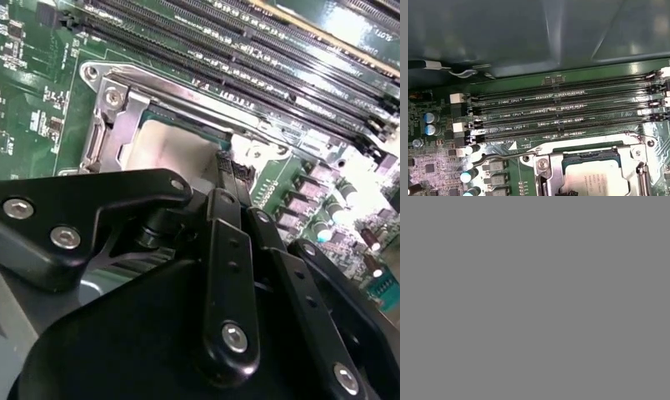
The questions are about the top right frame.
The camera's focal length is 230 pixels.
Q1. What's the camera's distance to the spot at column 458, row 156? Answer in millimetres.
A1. 173 millimetres.

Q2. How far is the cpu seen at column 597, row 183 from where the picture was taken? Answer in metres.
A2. 0.156 metres.

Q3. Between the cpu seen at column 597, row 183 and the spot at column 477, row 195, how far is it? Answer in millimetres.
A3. 90 millimetres.

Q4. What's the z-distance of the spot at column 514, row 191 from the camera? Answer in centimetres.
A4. 16.9 centimetres.

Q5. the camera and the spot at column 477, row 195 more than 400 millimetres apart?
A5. No.

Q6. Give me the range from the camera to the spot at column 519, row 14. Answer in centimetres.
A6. 9.1 centimetres.

